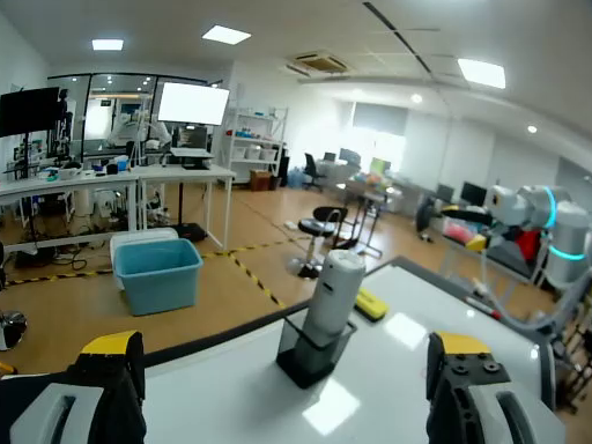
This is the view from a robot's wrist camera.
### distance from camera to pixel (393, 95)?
162.6 in, roughly.

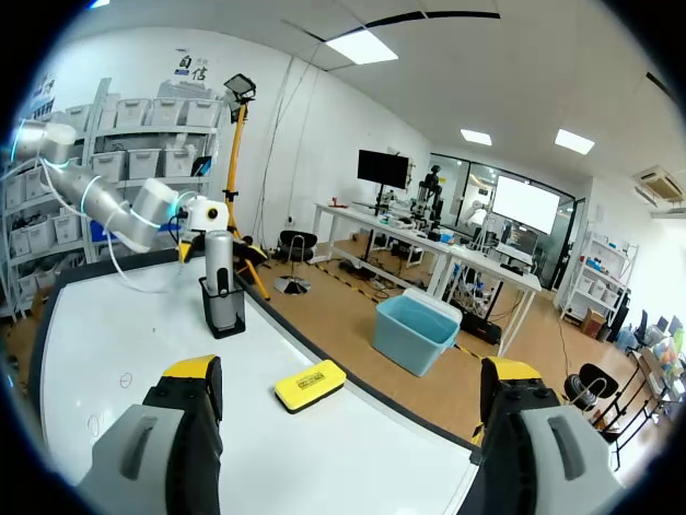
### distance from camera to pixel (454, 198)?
204.8 in, roughly.

